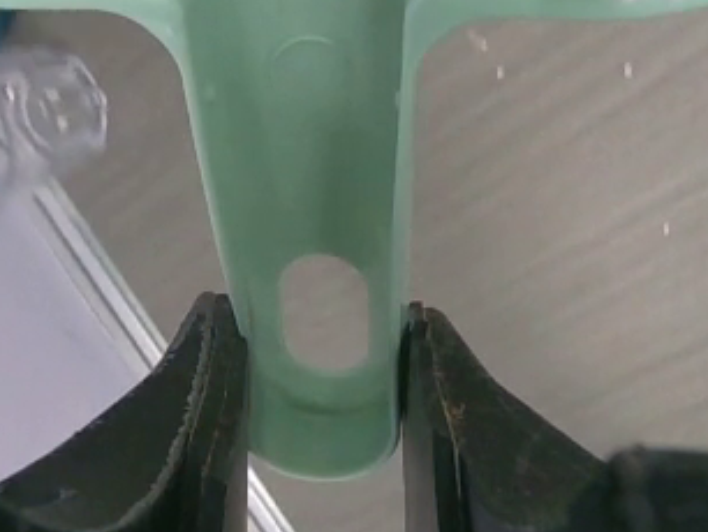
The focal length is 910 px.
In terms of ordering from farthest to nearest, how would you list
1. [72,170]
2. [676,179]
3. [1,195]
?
1. [72,170]
2. [1,195]
3. [676,179]

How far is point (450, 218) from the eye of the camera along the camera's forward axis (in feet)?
1.440

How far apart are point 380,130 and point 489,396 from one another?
32 mm

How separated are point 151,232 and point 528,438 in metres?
0.431

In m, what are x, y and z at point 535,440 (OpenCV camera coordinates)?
(0.017, 0.017, 0.088)

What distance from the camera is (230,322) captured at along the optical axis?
0.129 meters

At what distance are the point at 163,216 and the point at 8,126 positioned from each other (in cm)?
9.6

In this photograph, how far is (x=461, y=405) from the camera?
9.8 cm

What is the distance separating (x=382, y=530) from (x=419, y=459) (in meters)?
0.433

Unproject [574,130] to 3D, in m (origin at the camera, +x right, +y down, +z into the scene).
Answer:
(0.099, -0.061, 0.404)

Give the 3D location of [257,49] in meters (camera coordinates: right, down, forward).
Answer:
(-0.010, -0.024, 0.098)

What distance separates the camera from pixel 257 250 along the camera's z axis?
0.114 meters

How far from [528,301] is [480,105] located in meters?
0.098

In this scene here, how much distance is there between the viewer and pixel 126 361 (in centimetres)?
55.1

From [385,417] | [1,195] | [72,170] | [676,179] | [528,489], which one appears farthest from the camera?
[72,170]

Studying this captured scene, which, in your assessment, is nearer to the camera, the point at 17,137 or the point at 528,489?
the point at 528,489

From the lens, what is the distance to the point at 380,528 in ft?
1.685

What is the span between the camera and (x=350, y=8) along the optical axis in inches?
3.75

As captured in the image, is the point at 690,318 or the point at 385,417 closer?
the point at 385,417

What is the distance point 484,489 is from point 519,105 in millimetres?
353

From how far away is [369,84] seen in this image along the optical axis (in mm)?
99

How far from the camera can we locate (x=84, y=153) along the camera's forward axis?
1.588ft

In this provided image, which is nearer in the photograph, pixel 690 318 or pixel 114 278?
pixel 690 318
